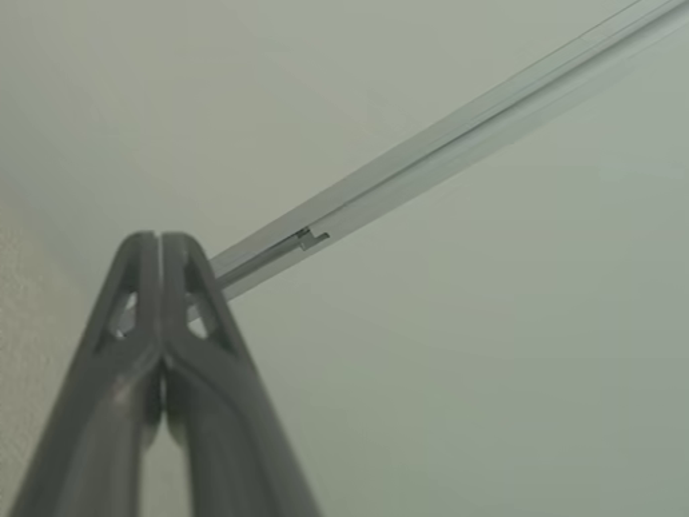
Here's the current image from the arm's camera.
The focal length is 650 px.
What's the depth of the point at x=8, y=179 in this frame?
64 cm
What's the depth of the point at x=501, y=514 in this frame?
111 cm
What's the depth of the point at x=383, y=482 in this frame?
102 cm
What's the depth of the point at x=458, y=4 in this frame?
69 cm
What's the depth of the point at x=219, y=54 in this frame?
65 cm
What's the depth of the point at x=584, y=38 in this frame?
74 cm
